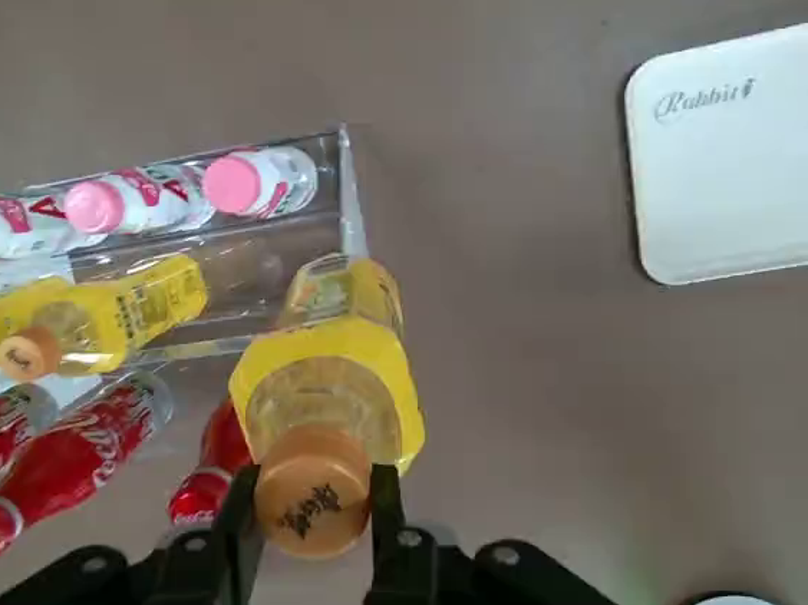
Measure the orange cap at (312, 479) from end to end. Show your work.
Physical size ≈ 3.1 cm
Endpoints: (308, 556), (316, 426)
Size in the image = √((316 − 308)² + (556 − 426)²) = 130 px
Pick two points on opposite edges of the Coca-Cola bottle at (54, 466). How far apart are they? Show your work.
Physical size ≈ 4.6 cm
Endpoints: (34, 439), (80, 501)
Size in the image = √((80 − 34)² + (501 − 439)²) = 77 px
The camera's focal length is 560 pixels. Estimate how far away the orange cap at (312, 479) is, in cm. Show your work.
Depth = focal length × physical size ÷ size in the image = 560 × 3.1 ÷ 130 = 13.4 cm
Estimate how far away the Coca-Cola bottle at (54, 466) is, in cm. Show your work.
Depth = focal length × physical size ÷ size in the image = 560 × 4.6 ÷ 77 = 33.5 cm
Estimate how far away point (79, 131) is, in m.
0.604
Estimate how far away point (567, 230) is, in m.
0.564
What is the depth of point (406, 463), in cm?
17.0
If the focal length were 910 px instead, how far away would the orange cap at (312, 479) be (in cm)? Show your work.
Depth = focal length × physical size ÷ size in the image = 910 × 3.1 ÷ 130 = 21.7 cm
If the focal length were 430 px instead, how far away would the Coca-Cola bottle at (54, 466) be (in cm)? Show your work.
Depth = focal length × physical size ÷ size in the image = 430 × 4.6 ÷ 77 = 25.7 cm
